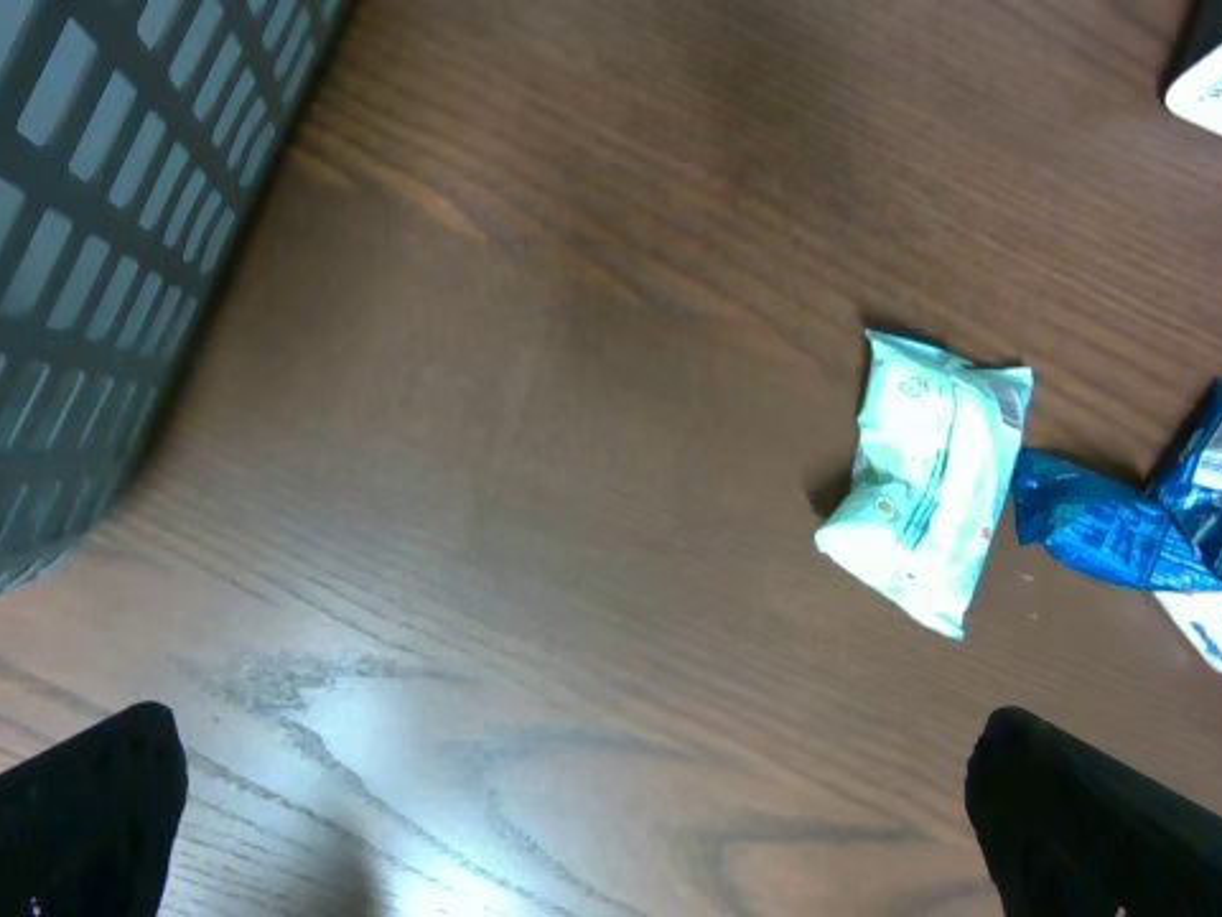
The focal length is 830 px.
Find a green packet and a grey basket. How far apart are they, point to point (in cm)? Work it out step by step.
Green packet: at (907, 533), depth ≈ 34.2 cm
Grey basket: at (14, 149), depth ≈ 17.5 cm
Difference in the image plane ≈ 27.7 cm
Depth difference = 34.2 - 17.5 = 16.7 cm
Total distance = √(difference in the image plane² + depth difference²) = √(27.7² + 16.7²) = 32.3 cm
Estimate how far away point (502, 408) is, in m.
0.367
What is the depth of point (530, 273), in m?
0.370
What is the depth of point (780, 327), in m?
0.378
